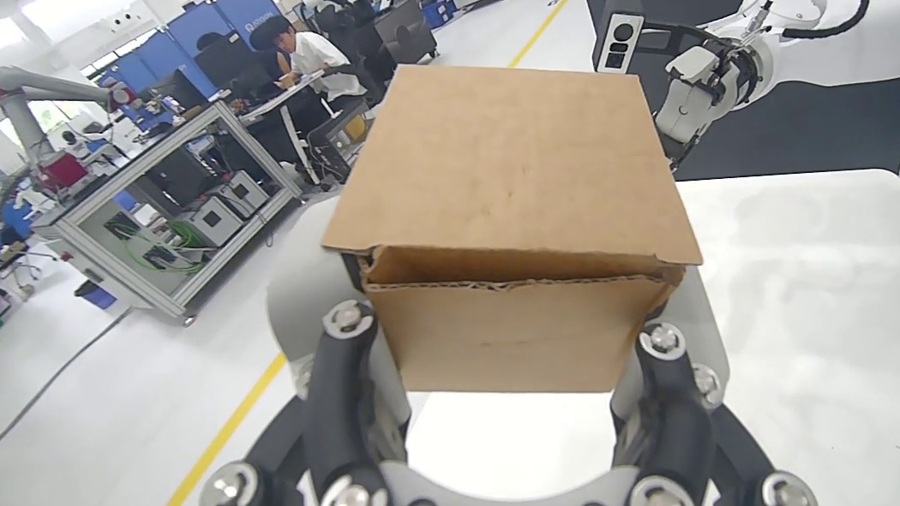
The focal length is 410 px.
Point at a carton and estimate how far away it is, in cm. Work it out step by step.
Pixel: (513, 223)
Edge pixels: (326, 227), (694, 233)
Apparent size = √((694 − 326)² + (233 − 227)²) = 368 px
Real size ≈ 8.5 cm
Depth = focal length × real size ÷ apparent size = 410 × 8.5 ÷ 368 = 9.5 cm
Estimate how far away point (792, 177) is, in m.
0.61
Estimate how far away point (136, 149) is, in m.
2.60
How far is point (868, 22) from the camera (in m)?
0.34
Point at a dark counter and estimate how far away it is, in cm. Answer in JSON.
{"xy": [818, 124], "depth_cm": 106.7}
